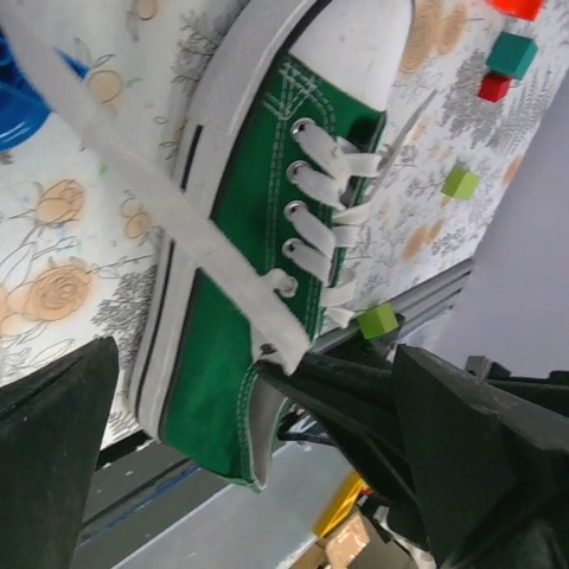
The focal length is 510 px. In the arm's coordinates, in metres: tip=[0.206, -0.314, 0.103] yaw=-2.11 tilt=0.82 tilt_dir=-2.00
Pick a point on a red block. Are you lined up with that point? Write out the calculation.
Red block: pixel (494, 85)
Going straight down, the gripper lands at: (79, 219)
Gap right in the image ≈ 0.354 m
Gap up in the image ≈ -0.054 m (as if seen from straight overhead; perspective puts the point's pixel above the landing spot)
Image right, in the arm's axes = (cos(yaw), sin(yaw)) = (cos(-2.11), sin(-2.11)) = (-0.513, -0.858)
Image up, in the arm's axes = (-sin(yaw), cos(yaw)) = (0.858, -0.513)
Move = gap right × image right + gap up × image up = 0.354 × (-0.513, -0.858) + (-0.054) × (0.858, -0.513) = (-0.228, -0.276) m
New position = tip + move = (0.206, -0.314) + (-0.228, -0.276) = (-0.022, -0.590) m
Length of the move = √((-0.228)² + (-0.276)²) = 0.358 m
Lined up (within 0.02 m)? 0.358 ≥ 0.02, so no
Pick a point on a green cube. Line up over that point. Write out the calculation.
Green cube: pixel (516, 48)
Going straight down, the gripper lands at: (79, 219)
Gap right in the image ≈ 0.356 m
Gap up in the image ≈ -0.024 m (as if seen from straight overhead; perspective puts the point's pixel above the landing spot)
Image right, in the arm's axes = (cos(yaw), sin(yaw)) = (cos(-2.11), sin(-2.11)) = (-0.513, -0.858)
Image up, in the arm's axes = (-sin(yaw), cos(yaw)) = (0.858, -0.513)
Move = gap right × image right + gap up × image up = 0.356 × (-0.513, -0.858) + (-0.024) × (0.858, -0.513) = (-0.203, -0.293) m
New position = tip + move = (0.206, -0.314) + (-0.203, -0.293) = (0.003, -0.607) m
Length of the move = √((-0.203)² + (-0.293)²) = 0.356 m
Lined up before the move (within 0.02 m)? 0.356 ≥ 0.02, so no
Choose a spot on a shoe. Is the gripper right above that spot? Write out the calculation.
Shoe: pixel (286, 115)
Going straight down, the gripper lands at: (79, 219)
Gap right in the image ≈ 0.077 m
Gap up in the image ≈ 0.026 m
Image right, in the arm's axes = (cos(yaw), sin(yaw)) = (cos(-2.11), sin(-2.11)) = (-0.513, -0.858)
Image up, in the arm's axes = (-sin(yaw), cos(yaw)) = (0.858, -0.513)
Move = gap right × image right + gap up × image up = 0.077 × (-0.513, -0.858) + 0.026 × (0.858, -0.513) = (-0.017, -0.079) m
New position = tip + move = (0.206, -0.314) + (-0.017, -0.079) = (0.189, -0.393) m
Length of the move = √((-0.017)² + (-0.079)²) = 0.081 m
Lined up (within 0.02 m)? 0.081 ≥ 0.02, so no
